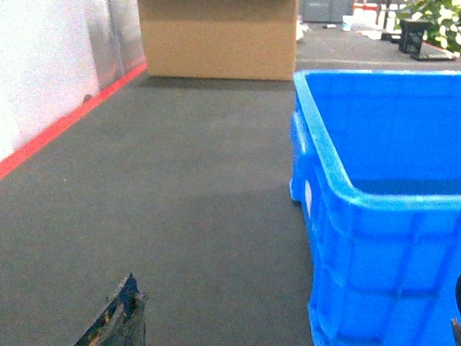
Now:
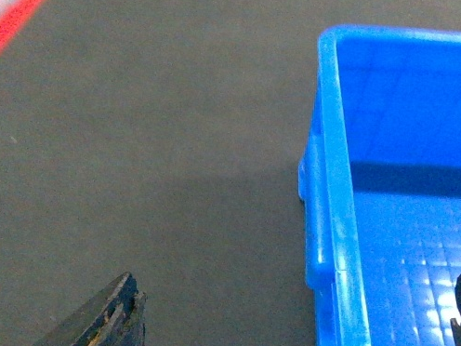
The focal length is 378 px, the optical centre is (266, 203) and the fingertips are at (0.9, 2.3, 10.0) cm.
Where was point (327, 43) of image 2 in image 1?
[300, 77]
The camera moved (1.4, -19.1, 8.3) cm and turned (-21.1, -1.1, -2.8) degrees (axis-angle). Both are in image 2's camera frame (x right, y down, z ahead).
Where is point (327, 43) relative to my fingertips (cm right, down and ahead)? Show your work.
Match in image 1: (300, 77)
Lens distortion: small
With the camera's turn undone = (300, 77) rotated by (21.1, 1.1, 2.8) degrees = (328, -107)
Parallax in y = -107 - 43 = -150 px
Pixels from centre = -107 - 203 = -310 px
Depth = (focal length * move down - pixels from centre * move ahead) / parallax = (378 * (-19.1) - (-310) * 8.3) / (-150) = (-7219.8 - (-2573)) / (-150) = -4646.8 / (-150) = 31.0 cm
Right of the camera ~ 5.0 cm
Down from the camera ~ -13.3 cm
From the fingertips = (right, down, depth) - fingertips = (5.0, -13.3, 31.0) - (0.9, 2.3, 10.0) = (4.1, -15.6, 21.0) cm
Between the fingers? no
